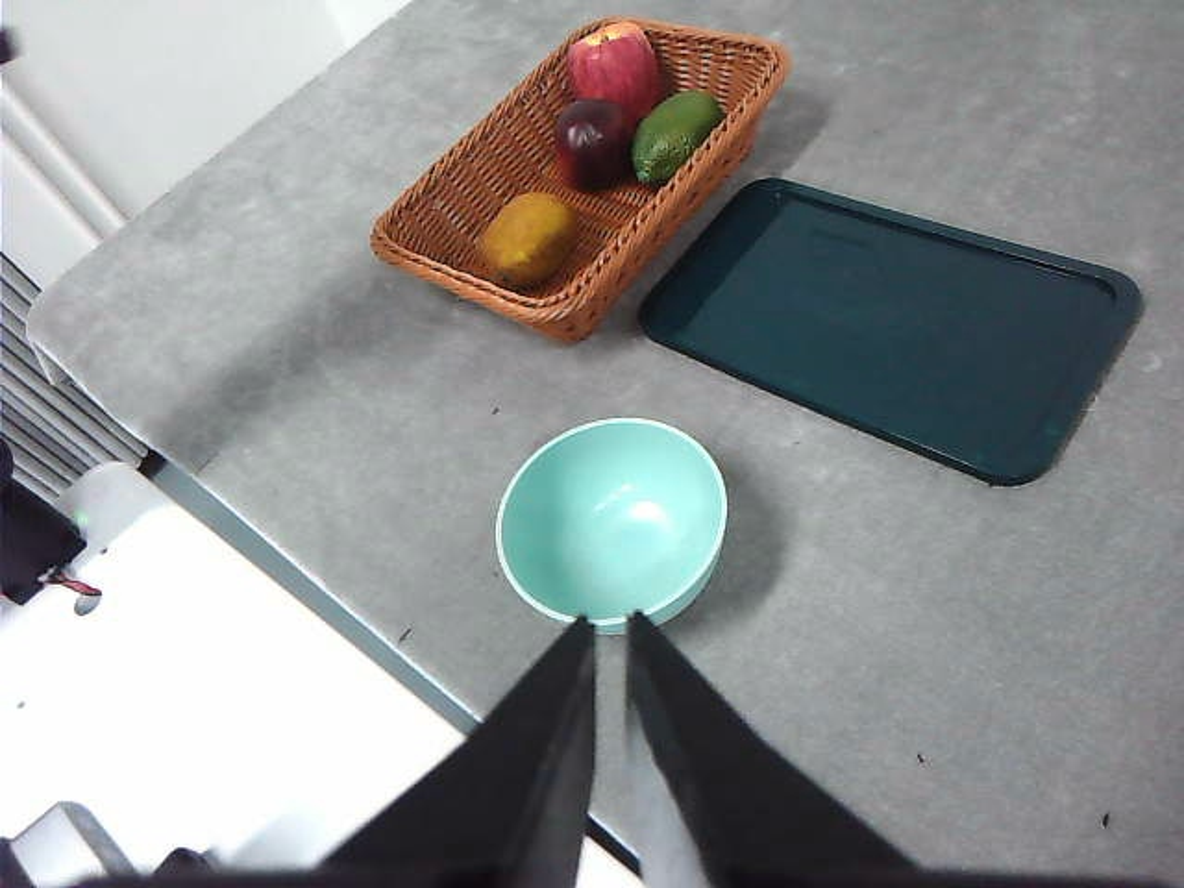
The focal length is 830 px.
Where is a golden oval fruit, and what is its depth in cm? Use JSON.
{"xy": [526, 237], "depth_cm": 55.7}
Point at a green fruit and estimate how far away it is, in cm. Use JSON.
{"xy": [674, 134], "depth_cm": 57.7}
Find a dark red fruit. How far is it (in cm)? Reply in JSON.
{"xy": [592, 139], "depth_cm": 59.3}
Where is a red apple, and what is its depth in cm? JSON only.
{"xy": [616, 65], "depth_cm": 61.6}
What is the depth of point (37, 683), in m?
0.50
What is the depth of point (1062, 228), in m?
0.53
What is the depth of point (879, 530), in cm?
44.0
